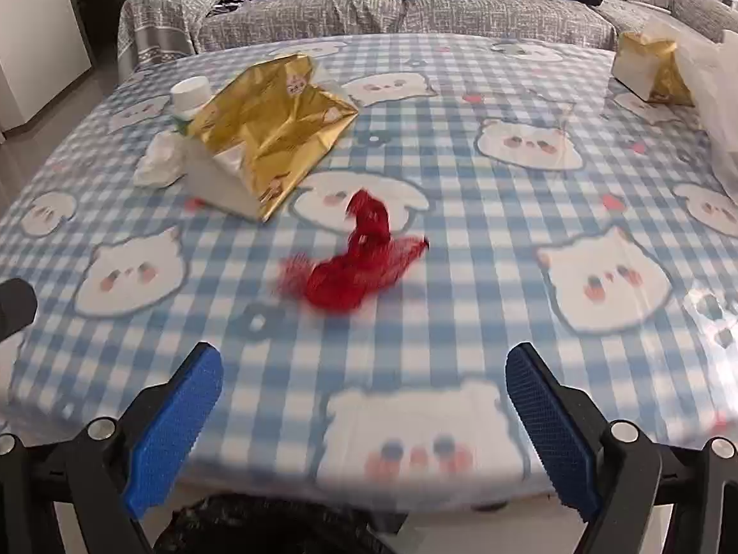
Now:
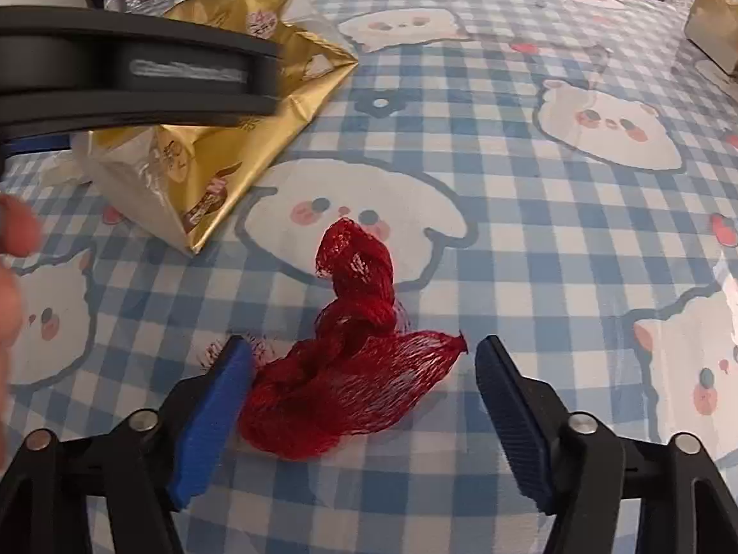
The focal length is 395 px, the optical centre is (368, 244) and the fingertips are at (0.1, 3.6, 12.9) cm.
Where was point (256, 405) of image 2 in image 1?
[315, 281]
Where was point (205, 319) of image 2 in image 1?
[274, 256]
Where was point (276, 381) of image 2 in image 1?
[326, 268]
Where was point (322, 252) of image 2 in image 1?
[350, 206]
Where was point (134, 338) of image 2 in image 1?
[222, 271]
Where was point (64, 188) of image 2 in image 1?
[144, 191]
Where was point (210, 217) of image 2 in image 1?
[272, 201]
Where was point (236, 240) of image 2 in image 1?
[289, 216]
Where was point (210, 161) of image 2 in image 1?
[267, 171]
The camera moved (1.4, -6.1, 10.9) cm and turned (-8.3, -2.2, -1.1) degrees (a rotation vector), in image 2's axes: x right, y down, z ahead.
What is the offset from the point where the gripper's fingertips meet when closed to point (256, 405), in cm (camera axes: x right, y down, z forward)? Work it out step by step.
In image 1: (315, 281)
Lens distortion: too large to triangulate
Depth ≈ 11.1 cm
Right of the camera ≈ -3.4 cm
Down from the camera ≈ 5.0 cm
From the fingertips = (right, down, depth) − fingertips = (-3.4, 5.0, 11.1) − (0.1, 3.6, 12.9) = (-3.5, 1.4, -1.8) cm
Between the fingers? maybe
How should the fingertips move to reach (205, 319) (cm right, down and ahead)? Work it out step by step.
In image 1: (274, 256)
Lens distortion: small
Corrected for the turn = (274, 256) rotated by (8.3, 2.2, 1.1) degrees = (290, 197)
Shift in y = 197 − 319 = -122 px
Pixels from centre = 197 − 244 = -47 px
Depth = (focal length × move down − pixels from centre × move ahead) / shift = (395 × (-6.1) − (-47) × 10.9) / (-122) = (-2409.5 − (-512.3)) / (-122) = -1897.2 / (-122) = 15.6 cm
Right of the camera ≈ -6.9 cm
Down from the camera ≈ 3.2 cm
From the fingertips = (right, down, depth) − fingertips = (-6.9, 3.2, 15.6) − (0.1, 3.6, 12.9) = (-7.0, -0.4, 2.7) cm
Between the fingers? no
